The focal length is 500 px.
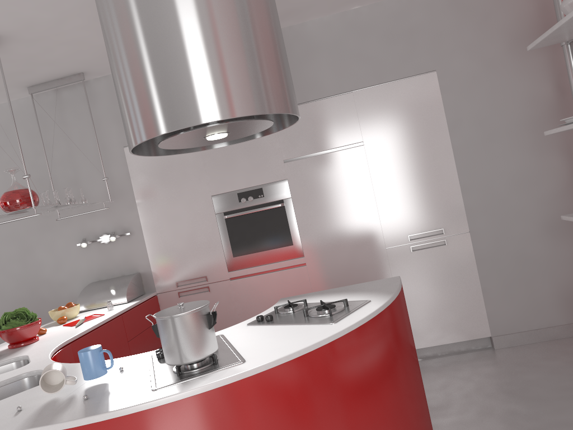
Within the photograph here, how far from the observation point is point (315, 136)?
3.65 metres

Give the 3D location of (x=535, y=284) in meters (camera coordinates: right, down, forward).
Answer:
(1.76, 0.49, 3.51)

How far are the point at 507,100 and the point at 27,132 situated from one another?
364 cm

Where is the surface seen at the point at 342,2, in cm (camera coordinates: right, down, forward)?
(38, -145, 340)

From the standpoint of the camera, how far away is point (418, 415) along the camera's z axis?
2.08 m

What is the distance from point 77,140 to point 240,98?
2.77m

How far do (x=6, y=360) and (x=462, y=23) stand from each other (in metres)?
3.48

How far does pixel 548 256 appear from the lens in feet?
11.4

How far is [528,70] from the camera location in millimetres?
3429

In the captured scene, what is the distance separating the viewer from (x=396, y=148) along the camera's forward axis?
3.58 m

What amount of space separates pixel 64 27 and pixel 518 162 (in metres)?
3.05

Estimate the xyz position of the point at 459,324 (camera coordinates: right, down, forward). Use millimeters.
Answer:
(1249, 792, 3590)

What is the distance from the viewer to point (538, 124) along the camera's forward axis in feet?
11.3

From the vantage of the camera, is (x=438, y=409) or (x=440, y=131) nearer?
(x=438, y=409)

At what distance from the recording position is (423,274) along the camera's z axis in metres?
3.60

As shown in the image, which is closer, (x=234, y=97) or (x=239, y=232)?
(x=234, y=97)

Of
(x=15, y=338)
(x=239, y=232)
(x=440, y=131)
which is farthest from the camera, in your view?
(x=239, y=232)

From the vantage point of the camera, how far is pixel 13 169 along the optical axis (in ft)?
9.64

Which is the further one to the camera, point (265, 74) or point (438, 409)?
point (438, 409)

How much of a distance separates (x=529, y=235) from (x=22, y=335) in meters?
3.30

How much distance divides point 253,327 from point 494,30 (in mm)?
2736

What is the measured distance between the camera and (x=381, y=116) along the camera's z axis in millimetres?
3578

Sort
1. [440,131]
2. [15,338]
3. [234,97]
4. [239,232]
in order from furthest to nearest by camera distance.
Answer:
[239,232], [440,131], [15,338], [234,97]
